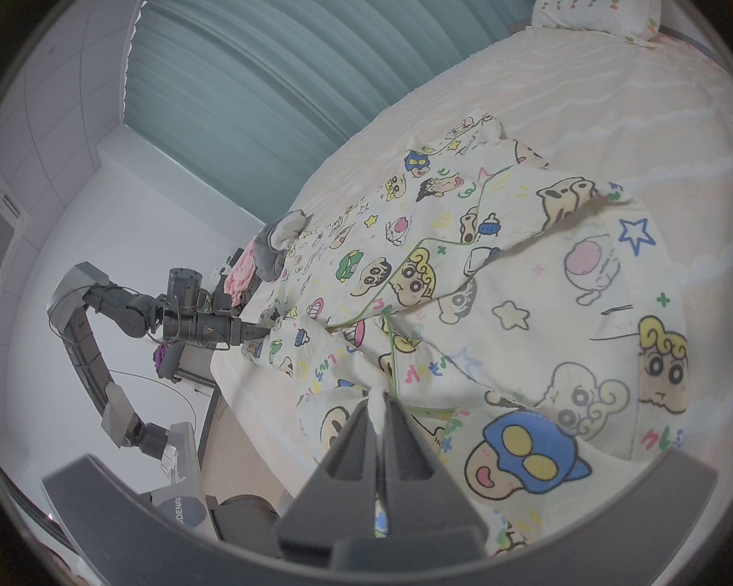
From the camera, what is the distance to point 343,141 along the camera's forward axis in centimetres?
140.3

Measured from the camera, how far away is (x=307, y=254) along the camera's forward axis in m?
0.440

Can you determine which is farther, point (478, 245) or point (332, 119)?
point (332, 119)

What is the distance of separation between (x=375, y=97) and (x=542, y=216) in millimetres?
1560

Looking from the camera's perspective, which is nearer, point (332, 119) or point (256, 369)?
point (256, 369)

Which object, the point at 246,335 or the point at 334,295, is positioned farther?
the point at 246,335

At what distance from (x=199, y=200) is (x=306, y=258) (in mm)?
2590

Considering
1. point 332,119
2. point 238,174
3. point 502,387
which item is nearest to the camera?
point 502,387

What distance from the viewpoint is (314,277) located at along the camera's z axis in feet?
1.066

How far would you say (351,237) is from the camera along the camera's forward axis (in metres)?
0.308

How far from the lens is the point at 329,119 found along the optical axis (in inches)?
49.31

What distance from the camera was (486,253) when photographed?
0.130 metres

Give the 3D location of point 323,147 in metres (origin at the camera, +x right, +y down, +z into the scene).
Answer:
(-0.353, -1.175, 1.474)

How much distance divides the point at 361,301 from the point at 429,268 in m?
0.075

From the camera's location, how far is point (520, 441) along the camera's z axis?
65 millimetres

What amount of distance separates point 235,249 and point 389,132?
95.52 inches

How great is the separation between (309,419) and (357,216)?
309 millimetres

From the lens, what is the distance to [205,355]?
2.009 m

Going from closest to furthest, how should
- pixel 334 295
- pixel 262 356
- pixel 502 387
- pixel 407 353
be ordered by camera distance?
pixel 502 387
pixel 407 353
pixel 334 295
pixel 262 356

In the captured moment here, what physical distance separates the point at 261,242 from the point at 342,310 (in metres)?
0.506

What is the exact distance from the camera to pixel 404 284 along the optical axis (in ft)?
0.538

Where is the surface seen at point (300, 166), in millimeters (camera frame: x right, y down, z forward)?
(-608, -1142, 1688)

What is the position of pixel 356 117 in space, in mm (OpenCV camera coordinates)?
(-77, -1232, 1211)
